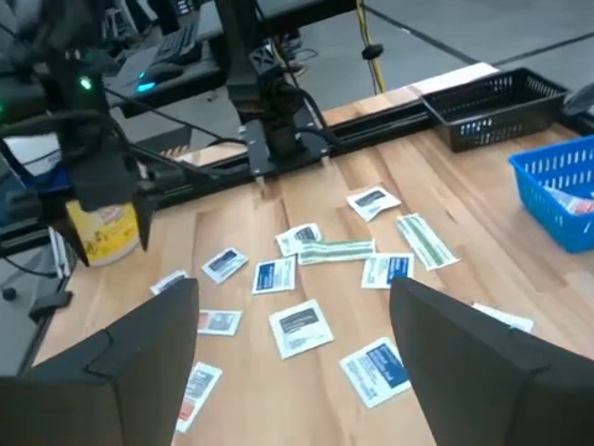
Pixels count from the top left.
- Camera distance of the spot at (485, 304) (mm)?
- 377 mm.
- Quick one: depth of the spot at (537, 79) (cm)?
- 58.5 cm.
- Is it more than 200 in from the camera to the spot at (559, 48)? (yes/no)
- No.
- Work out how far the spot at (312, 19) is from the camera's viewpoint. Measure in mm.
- 1024 mm.
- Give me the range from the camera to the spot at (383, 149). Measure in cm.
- 62.8 cm.
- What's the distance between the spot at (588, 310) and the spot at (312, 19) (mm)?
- 917 mm.
